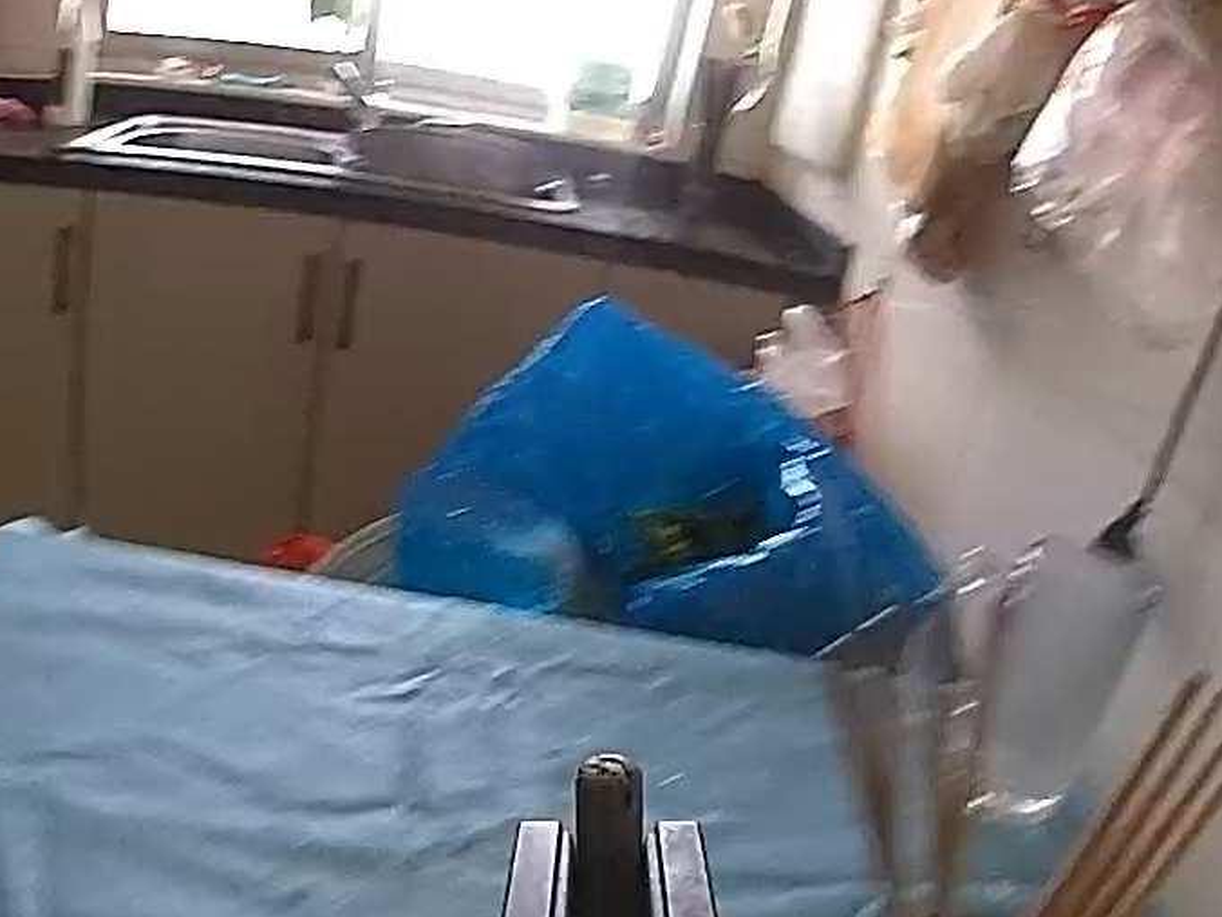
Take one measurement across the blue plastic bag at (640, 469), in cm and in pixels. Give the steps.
Real size ~ 39.1 cm
Edges: (449, 433), (905, 519)
Size in the image = sqrt((905 - 449)**2 + (519 - 433)**2) = 464 px
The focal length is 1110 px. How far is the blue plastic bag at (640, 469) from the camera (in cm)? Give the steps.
Depth = focal length * real size / size in the image = 1110 * 39.1 / 464 = 93.5 cm
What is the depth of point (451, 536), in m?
0.851
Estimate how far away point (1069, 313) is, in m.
0.949
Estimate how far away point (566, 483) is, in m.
0.918
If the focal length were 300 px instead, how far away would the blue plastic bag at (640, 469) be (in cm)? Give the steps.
Depth = focal length * real size / size in the image = 300 * 39.1 / 464 = 25.3 cm
